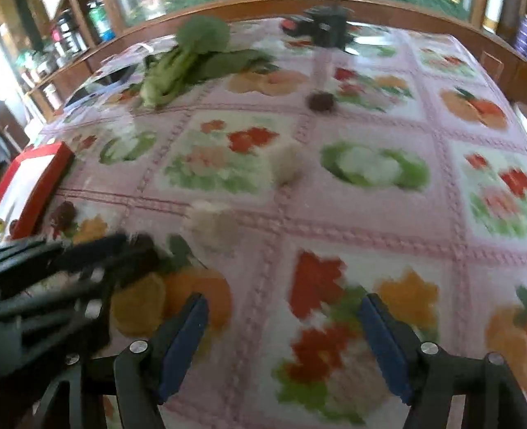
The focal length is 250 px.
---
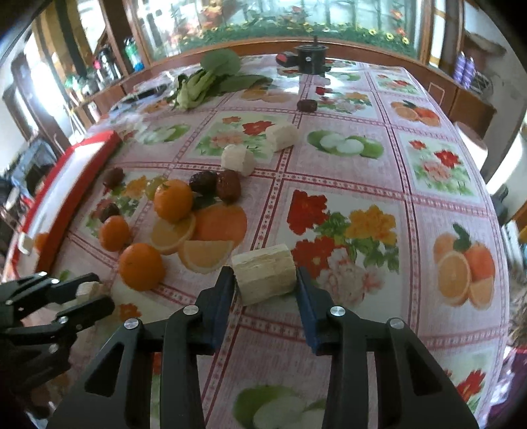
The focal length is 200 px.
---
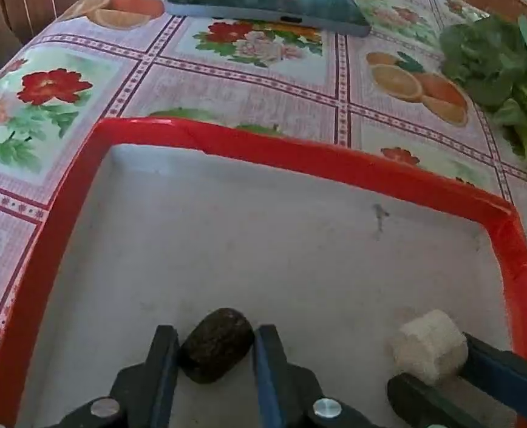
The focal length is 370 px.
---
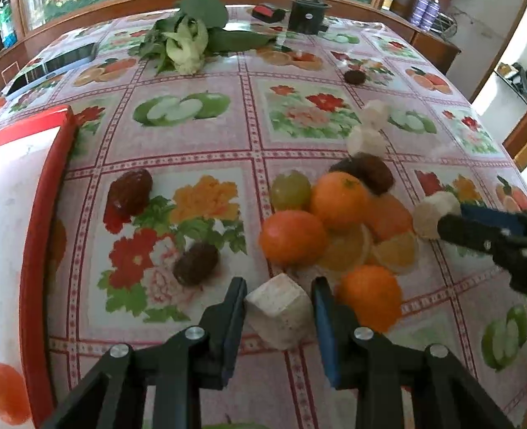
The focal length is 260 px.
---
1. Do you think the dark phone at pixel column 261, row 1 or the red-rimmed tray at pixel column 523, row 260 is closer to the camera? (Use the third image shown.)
The red-rimmed tray
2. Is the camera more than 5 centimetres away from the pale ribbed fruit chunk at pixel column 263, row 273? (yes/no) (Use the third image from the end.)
Yes
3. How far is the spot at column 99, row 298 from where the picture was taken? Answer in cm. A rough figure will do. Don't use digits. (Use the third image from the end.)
Eleven centimetres
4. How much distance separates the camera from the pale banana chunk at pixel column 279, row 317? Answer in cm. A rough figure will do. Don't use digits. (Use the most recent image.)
Ten centimetres
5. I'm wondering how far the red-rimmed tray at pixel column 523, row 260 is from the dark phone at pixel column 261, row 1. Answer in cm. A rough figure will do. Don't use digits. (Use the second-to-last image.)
Twenty-five centimetres
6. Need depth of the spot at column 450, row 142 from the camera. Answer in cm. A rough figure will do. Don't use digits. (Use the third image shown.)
Twenty-two centimetres
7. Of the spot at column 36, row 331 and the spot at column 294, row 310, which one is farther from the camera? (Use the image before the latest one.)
The spot at column 294, row 310
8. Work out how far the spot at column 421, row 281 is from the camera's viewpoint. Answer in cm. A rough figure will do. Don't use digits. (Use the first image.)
Twelve centimetres
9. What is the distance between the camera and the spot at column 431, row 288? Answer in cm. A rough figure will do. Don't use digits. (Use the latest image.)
Fourteen centimetres
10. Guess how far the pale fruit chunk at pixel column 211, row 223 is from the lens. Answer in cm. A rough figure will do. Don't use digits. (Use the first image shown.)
Fifteen centimetres
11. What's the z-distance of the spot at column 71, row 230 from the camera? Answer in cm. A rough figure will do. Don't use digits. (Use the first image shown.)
Nineteen centimetres
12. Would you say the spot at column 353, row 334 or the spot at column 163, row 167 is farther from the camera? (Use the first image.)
The spot at column 163, row 167
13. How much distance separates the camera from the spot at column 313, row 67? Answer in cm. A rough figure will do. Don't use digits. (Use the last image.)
Twenty-seven centimetres
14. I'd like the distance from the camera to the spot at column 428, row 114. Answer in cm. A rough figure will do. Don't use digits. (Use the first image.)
Twenty centimetres
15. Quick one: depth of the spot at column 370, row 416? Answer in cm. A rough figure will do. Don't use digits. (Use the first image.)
Nine centimetres
